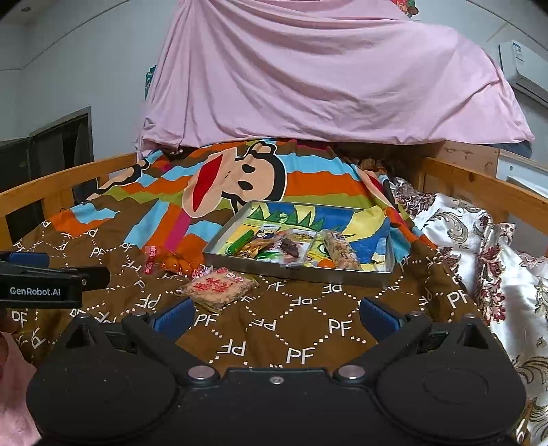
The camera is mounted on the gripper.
What's the z-distance of the surface at (449,234) from the camera?
1. 42.6 centimetres 2. 79.7 centimetres
Answer:
1
The surface at (228,379) is how far from the camera?
1. 0.5 centimetres 2. 2.5 centimetres 3. 1.2 centimetres 4. 5.3 centimetres
Answer:
4
In terms of distance from the camera, by what margin does the surface at (173,123) exceed the surface at (378,234)?
1. 40.5 centimetres 2. 64.0 centimetres
Answer:
1
What's the distance from my viewpoint to the surface at (445,259)?
1. 36.5 centimetres 2. 58.9 centimetres
Answer:
1
please estimate depth for the surface at (181,67)
1. 192.8 centimetres 2. 401.9 centimetres 3. 92.5 centimetres 4. 837.8 centimetres
Answer:
3
